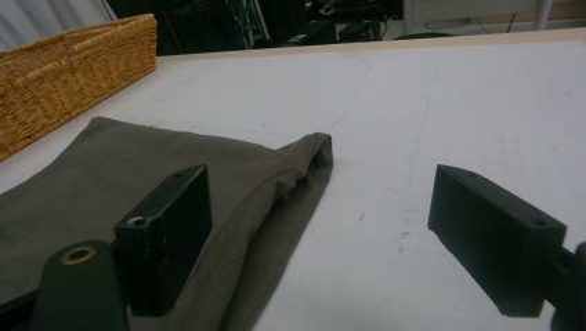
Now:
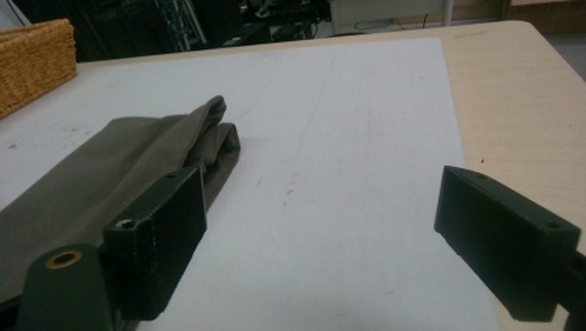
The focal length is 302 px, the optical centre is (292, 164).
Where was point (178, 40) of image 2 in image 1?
[243, 36]
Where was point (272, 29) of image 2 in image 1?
[339, 27]
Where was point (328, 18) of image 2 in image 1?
[396, 16]
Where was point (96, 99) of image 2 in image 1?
[173, 95]
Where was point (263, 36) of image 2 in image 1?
[329, 34]
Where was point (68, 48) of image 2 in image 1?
[150, 43]
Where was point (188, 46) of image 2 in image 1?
[252, 42]
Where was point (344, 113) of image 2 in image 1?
[464, 134]
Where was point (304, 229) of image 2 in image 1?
[433, 292]
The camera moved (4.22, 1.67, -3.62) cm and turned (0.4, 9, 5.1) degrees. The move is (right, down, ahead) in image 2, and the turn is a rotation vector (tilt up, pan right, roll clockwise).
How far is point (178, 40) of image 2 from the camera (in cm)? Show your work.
Match in image 1: (243, 36)
Lens distortion: small
Without the rotation = (243, 36) rotated by (-0.4, -9, -5.1) degrees = (181, 40)
Parallax in x = 181 - 178 = 3 px, too small to triangulate
Estimated depth ≈ 218.0 cm
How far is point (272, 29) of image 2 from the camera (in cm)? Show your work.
Match in image 1: (339, 27)
Lens distortion: small
Without the rotation = (339, 27) rotated by (-0.4, -9, -5.1) degrees = (279, 29)
Parallax in x = 279 - 272 = 7 px, too small to triangulate
Estimated depth ≈ 211.2 cm
